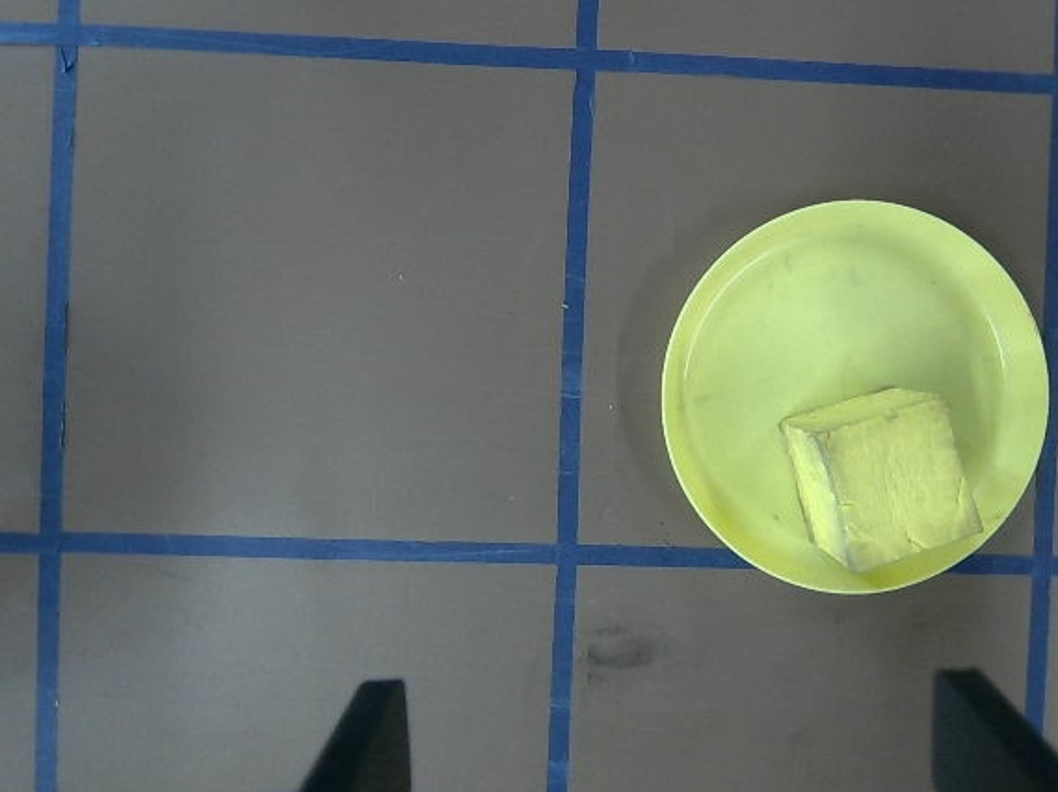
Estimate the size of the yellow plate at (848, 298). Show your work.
Real span ≈ 18.4 cm
Edge pixels: (855, 201), (855, 592)
Span in the image = 592 − 201 = 391 px
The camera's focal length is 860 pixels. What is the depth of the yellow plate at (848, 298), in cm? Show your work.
Depth = focal length × real span ÷ span in the image = 860 × 18.4 ÷ 391 = 40.5 cm
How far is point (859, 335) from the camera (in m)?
0.417
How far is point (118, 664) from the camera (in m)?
0.406
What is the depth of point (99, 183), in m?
0.399
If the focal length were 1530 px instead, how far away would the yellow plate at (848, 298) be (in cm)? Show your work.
Depth = focal length × real span ÷ span in the image = 1530 × 18.4 ÷ 391 = 72.0 cm
